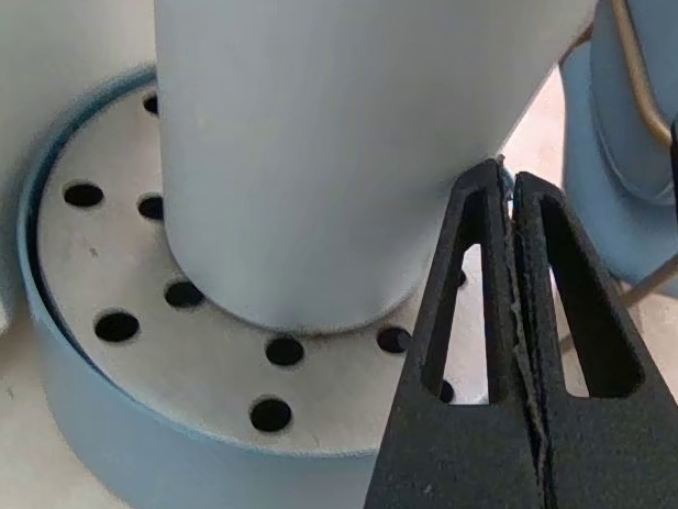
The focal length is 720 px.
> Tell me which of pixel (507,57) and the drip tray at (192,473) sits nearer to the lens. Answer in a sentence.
It looks like pixel (507,57) is nearer.
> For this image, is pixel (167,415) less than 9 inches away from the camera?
yep
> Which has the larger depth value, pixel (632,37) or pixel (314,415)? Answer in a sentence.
That's pixel (632,37).
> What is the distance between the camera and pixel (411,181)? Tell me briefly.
About 4.9 inches from the camera.
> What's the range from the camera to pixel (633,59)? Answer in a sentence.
That's 28.1 inches.
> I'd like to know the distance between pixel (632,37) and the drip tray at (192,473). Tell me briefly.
Looks like 28.6 inches.
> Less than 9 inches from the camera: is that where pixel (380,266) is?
yep
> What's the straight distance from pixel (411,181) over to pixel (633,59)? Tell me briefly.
27.2 inches or so.
